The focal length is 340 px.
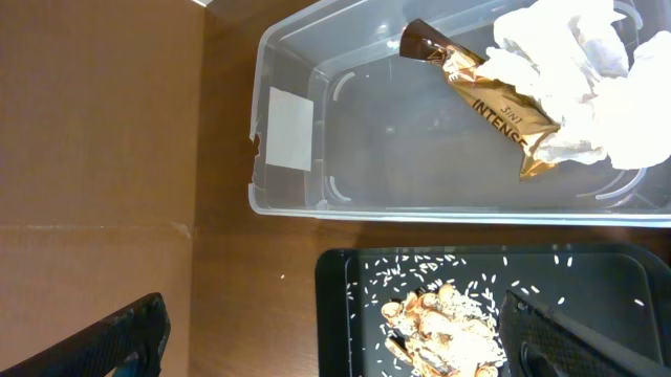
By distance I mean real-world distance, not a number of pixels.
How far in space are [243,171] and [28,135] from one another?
27.0 cm

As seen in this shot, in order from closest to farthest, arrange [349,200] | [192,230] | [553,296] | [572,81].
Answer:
[572,81] → [553,296] → [349,200] → [192,230]

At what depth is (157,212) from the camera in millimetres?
544

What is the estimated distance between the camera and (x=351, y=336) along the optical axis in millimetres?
362

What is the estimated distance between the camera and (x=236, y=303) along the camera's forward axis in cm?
49.7

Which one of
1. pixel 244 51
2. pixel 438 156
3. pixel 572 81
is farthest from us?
pixel 244 51

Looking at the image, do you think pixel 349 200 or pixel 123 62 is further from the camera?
pixel 123 62

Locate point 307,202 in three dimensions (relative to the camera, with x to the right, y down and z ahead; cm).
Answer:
(-3.3, 1.5, 39.1)

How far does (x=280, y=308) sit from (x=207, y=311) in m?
0.17

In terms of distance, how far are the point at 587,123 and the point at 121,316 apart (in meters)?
0.25

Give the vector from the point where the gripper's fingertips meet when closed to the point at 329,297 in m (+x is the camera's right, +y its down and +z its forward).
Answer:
(-0.006, 0.080, 0.261)

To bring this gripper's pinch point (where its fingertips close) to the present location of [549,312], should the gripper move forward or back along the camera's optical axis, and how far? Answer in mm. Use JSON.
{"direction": "back", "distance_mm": 18}

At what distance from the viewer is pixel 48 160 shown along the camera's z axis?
44.3cm

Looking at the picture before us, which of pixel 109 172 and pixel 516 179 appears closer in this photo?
pixel 516 179

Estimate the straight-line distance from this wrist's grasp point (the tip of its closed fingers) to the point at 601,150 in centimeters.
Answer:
20.6

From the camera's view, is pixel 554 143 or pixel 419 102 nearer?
pixel 554 143

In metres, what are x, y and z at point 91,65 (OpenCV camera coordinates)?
(-0.355, -0.180, 0.489)

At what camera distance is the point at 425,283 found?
0.32 meters

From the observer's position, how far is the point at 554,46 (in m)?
0.23

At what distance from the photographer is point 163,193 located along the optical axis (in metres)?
0.55

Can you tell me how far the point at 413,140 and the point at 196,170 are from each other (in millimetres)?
417

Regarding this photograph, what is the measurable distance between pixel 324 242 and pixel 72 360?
13.51 inches

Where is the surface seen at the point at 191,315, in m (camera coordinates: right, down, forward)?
(-0.244, 0.213, 0.569)

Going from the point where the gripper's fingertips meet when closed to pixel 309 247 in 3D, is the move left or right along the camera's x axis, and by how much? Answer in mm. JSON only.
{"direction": "left", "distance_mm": 31}

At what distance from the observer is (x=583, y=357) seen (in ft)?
0.21

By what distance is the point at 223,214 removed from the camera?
535mm

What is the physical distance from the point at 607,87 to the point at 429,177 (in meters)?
0.15
